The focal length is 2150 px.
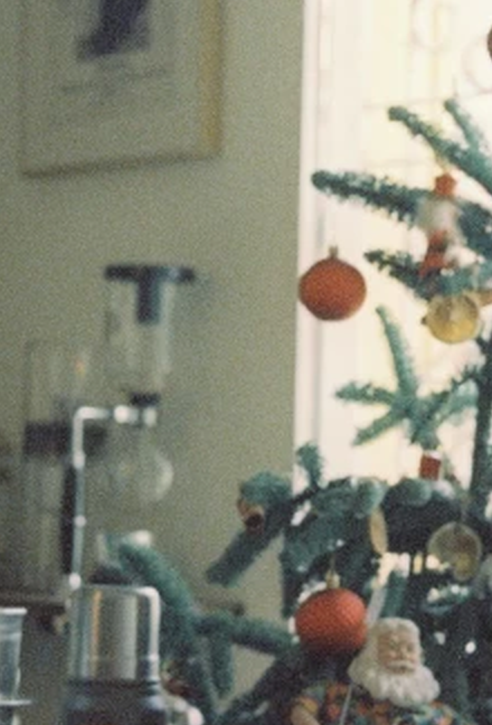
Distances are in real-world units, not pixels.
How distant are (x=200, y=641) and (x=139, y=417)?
80cm

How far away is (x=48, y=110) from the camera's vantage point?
3.15 meters

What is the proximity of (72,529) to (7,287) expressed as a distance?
1.84ft

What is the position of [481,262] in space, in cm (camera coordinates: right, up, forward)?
(22, 9, 204)

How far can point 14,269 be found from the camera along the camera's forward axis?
3.23m

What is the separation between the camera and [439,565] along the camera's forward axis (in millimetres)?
2053

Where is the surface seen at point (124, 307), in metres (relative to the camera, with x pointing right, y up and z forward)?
(-0.16, 0.07, 2.86)

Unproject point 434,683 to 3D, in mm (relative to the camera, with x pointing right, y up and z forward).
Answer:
(157, -268, 1786)

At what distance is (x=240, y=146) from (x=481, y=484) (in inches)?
36.6

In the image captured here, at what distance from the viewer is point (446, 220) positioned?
202 centimetres

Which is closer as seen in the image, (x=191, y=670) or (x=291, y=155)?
(x=191, y=670)

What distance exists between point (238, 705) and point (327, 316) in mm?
437

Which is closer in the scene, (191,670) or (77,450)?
(191,670)

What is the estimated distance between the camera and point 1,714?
174 centimetres

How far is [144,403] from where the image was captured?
113 inches

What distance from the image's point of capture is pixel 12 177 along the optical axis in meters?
3.24

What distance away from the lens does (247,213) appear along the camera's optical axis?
2818 millimetres

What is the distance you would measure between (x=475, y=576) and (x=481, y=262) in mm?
301

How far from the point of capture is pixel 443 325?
1.98 m

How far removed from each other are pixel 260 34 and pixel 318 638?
3.74 feet

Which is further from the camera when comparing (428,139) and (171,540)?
(171,540)
